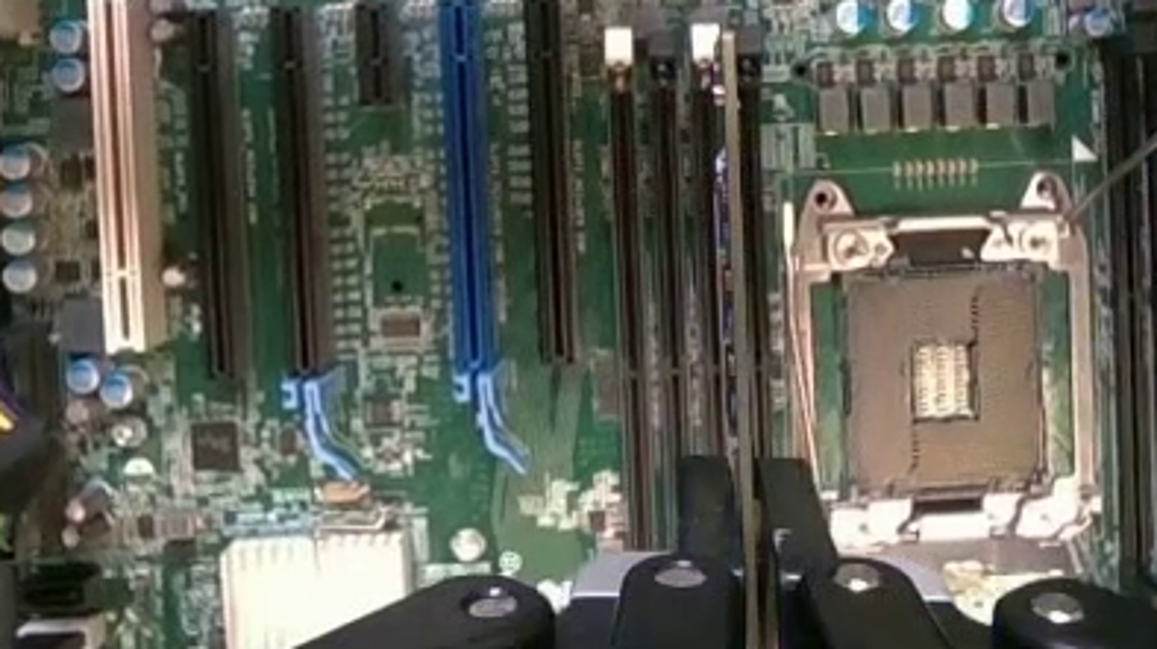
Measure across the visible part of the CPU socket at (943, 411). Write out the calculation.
Real size ≈ 7.9 cm
Edge pixels: (938, 215), (947, 529)
Size in the image = √((947 - 938)² + (529 - 215)²) = 314 px
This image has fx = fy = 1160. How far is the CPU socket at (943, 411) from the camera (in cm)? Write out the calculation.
Depth = focal length · real size / size in the image = 1160 · 7.9 / 314 = 29.2 cm
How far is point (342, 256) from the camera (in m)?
0.29
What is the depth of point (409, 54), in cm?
28.8
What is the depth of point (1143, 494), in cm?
29.3
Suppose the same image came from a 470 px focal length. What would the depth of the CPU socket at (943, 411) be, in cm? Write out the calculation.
Depth = focal length · real size / size in the image = 470 · 7.9 / 314 = 11.8 cm
